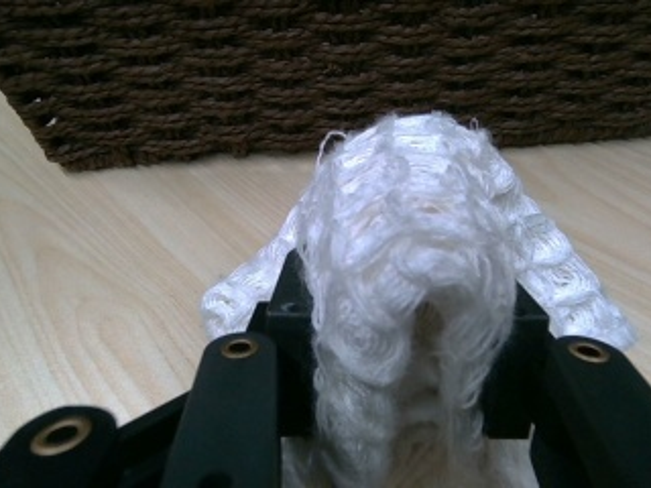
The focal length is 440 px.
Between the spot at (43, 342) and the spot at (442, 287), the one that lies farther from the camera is the spot at (43, 342).
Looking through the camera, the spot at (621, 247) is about 172mm away.
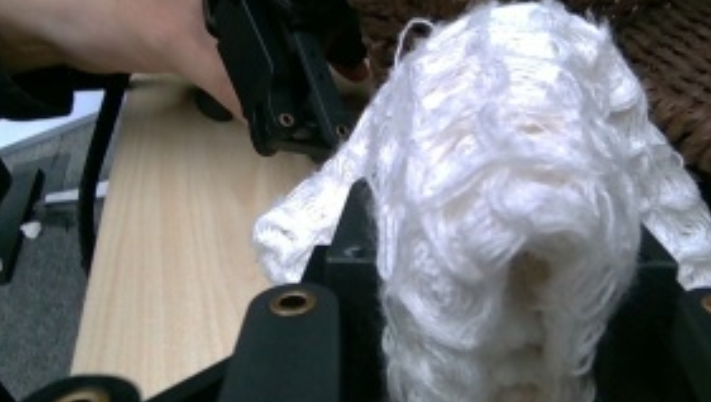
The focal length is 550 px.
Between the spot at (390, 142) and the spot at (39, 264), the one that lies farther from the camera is the spot at (39, 264).
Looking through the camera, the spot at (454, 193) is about 66mm away.
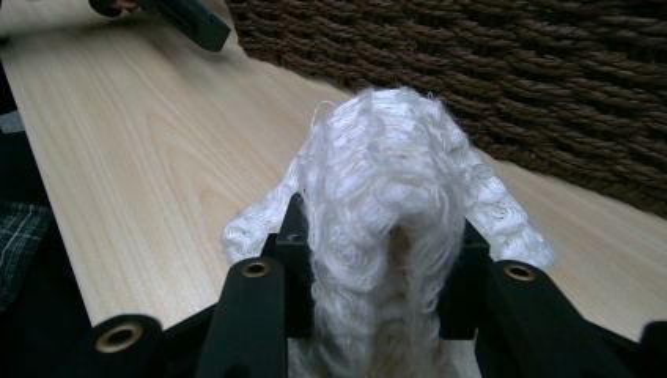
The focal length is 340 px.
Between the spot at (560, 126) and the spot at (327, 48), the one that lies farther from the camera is the spot at (327, 48).
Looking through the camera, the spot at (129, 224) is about 172mm away.
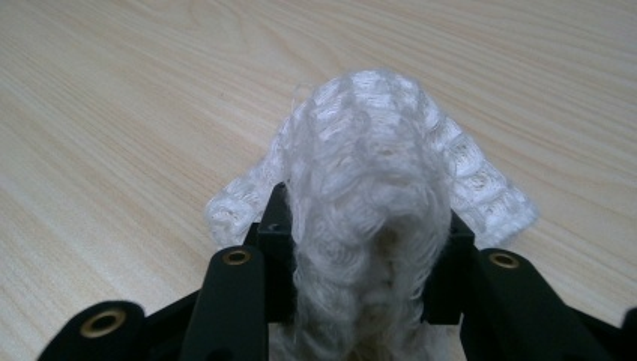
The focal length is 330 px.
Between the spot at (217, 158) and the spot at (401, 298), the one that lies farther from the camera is the spot at (217, 158).
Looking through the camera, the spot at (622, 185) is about 146mm away.
